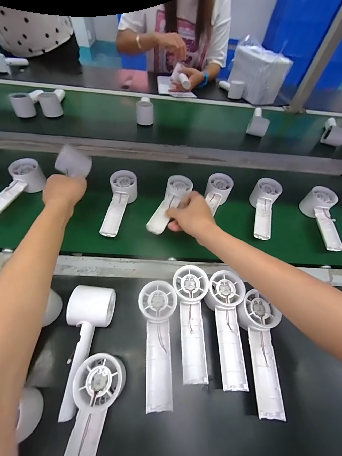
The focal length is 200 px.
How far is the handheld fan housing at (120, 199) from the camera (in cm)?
44.1
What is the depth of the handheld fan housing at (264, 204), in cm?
46.5
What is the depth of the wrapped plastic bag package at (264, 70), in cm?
84.8
